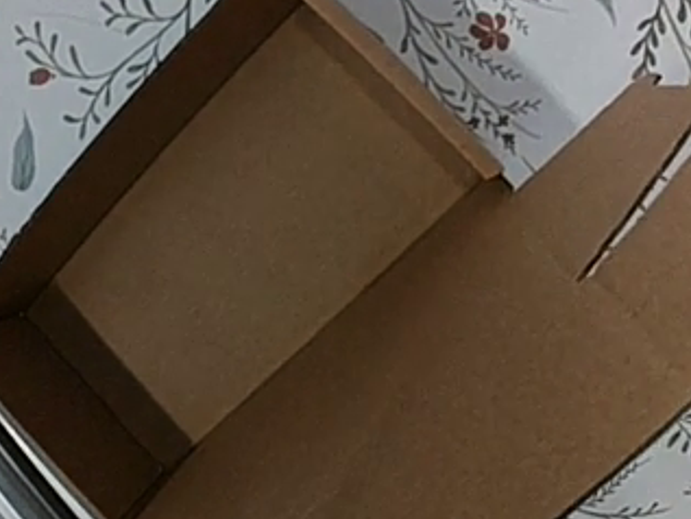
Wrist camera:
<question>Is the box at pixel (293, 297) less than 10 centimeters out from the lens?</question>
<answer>no</answer>
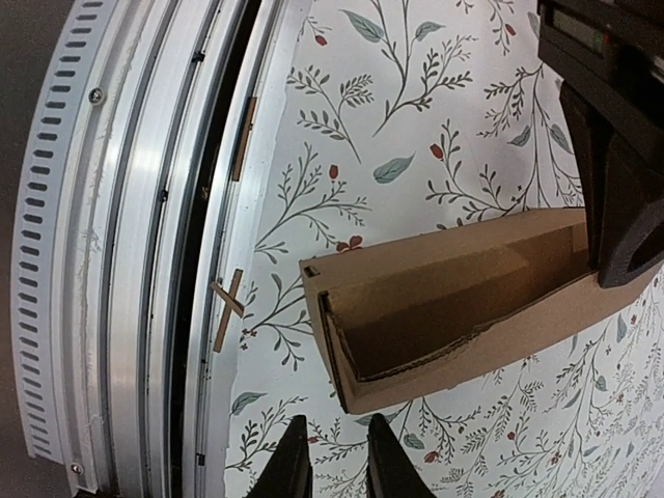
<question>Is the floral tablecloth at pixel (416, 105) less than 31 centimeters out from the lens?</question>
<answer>yes</answer>
